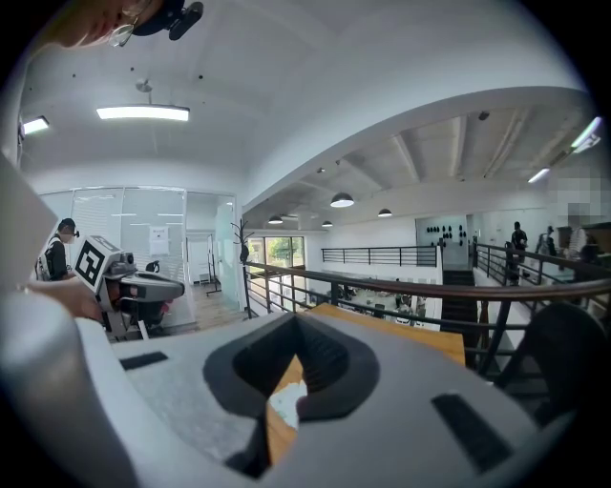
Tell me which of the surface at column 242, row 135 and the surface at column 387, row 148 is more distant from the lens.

The surface at column 387, row 148

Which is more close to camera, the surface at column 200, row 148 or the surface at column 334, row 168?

The surface at column 200, row 148

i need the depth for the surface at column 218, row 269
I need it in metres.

3.63 m

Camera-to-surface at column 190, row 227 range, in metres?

3.23 m

